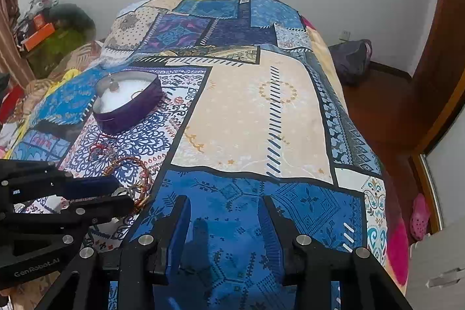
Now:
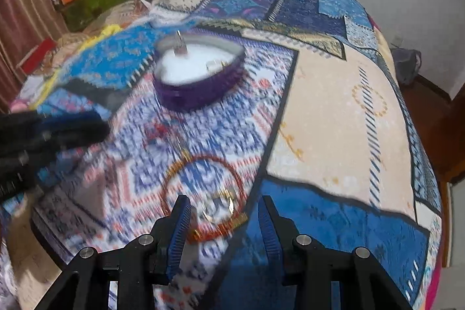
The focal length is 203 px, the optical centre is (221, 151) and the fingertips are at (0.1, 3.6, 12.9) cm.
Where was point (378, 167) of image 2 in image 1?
[278, 144]
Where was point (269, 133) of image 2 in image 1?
[175, 136]
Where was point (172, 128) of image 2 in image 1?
[108, 145]
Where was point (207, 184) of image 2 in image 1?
[127, 178]
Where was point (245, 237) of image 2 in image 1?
[151, 209]
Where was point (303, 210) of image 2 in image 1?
[195, 186]
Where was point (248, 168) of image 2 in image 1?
[155, 163]
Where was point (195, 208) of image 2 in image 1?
[120, 195]
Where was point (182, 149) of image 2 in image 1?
[113, 158]
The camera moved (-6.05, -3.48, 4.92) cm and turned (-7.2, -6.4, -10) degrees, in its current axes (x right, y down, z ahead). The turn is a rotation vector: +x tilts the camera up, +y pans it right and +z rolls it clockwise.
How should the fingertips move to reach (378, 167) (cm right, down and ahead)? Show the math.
In image 1: (278, 144)
Lens distortion: too large to triangulate
Depth: about 14.7 cm
Right of the camera: about 14.6 cm
Down from the camera: about 1.4 cm
Offset = (right, down, depth) - fingertips = (14.6, 1.4, 14.7) - (0.1, 3.6, 12.9) = (14.5, -2.2, 1.8) cm
Between the fingers? no
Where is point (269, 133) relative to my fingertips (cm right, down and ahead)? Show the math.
In image 1: (175, 136)
Lens distortion: small
With the camera's turn undone = (175, 136) rotated by (7.2, 6.4, 10) degrees = (203, 105)
Disparity in x = 203 - 269 = -66 px
Pixels from centre = 203 - 221 = -18 px
Depth = (focal length * move right - pixels from centre * move ahead) / disparity = (203 * (-6.05) - (-18) * 4.92) / (-66) = (-1228.15 - (-88.56)) / (-66) = -1139.59 / (-66) = 17.3 cm
Right of the camera = (x - centre x) * depth / focal length = (269 - 221) * 17.3 / 203 = 4.1 cm
Down from the camera = (y - centre y) * depth / focal length = (133 - 151) * 17.3 / 203 = -1.5 cm
Offset = (right, down, depth) - fingertips = (4.1, -1.5, 17.3) - (0.1, 3.6, 12.9) = (4.0, -5.1, 4.4) cm
Between the fingers? no
